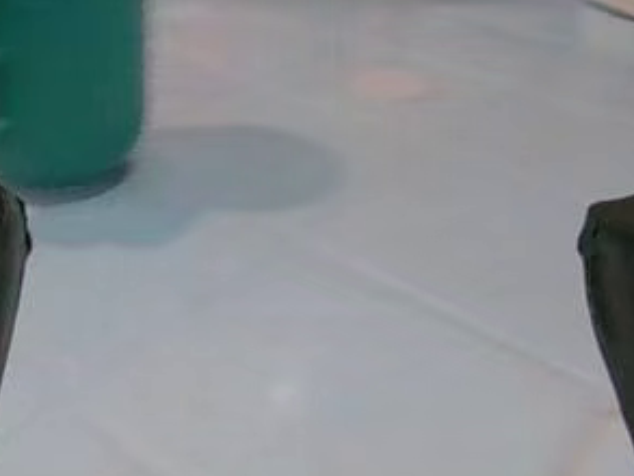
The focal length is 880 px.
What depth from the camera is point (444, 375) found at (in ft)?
0.811

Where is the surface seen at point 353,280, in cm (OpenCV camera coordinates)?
(1.1, 1.3, 28.5)

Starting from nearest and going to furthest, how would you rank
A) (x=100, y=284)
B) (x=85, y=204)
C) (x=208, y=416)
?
(x=208, y=416), (x=100, y=284), (x=85, y=204)

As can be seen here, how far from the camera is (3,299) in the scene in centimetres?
9.1

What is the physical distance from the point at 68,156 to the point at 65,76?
30mm

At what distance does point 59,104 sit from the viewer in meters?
0.288

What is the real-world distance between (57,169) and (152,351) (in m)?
0.095

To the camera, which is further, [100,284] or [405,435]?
[100,284]

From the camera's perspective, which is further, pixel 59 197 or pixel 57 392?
pixel 59 197

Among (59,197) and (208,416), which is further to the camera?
(59,197)

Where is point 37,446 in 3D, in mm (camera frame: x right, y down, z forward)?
(-66, 49, 204)

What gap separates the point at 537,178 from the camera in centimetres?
37.0

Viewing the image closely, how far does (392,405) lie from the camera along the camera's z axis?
0.766 ft

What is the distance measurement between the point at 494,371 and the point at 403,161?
5.57 inches

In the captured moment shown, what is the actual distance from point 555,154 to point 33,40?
0.758ft

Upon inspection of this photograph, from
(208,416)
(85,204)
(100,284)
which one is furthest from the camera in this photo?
(85,204)

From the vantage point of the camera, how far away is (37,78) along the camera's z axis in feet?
0.919

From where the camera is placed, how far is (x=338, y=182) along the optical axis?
35.1 cm

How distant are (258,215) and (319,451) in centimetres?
12.1

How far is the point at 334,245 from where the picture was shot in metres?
0.304

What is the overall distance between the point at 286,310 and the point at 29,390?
81mm

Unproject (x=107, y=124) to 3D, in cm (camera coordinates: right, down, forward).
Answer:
(-7.5, -4.0, 30.3)

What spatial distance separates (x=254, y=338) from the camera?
252 millimetres
